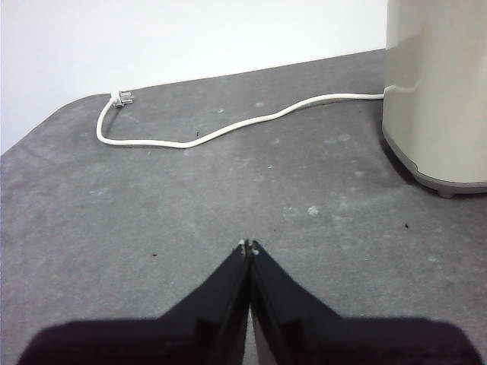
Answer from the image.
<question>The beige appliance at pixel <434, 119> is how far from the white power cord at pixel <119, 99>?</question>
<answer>About 57.1 cm</answer>
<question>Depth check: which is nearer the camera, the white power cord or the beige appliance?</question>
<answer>The beige appliance</answer>
